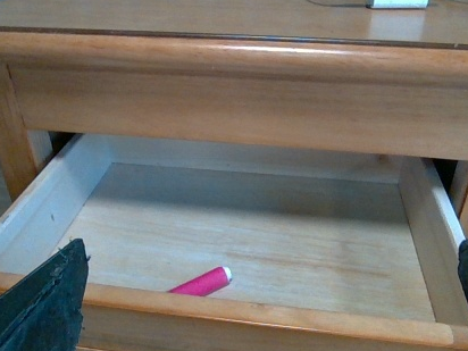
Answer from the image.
Along the gripper's pointing direction, would the drawer @ (205, 315) lie beyond a 5.4cm advance?
yes

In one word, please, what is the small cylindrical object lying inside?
Drawer

How far is it from the fingertips to the pink marker @ (201, 282)?
27.9cm

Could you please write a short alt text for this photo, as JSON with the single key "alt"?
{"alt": "An open wooden drawer holding a small pink cylinder with a white end"}

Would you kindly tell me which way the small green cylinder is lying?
It's pink, not green; it lies diagonally.

Operator check: the drawer @ (205, 315) left or right of TCP?
left

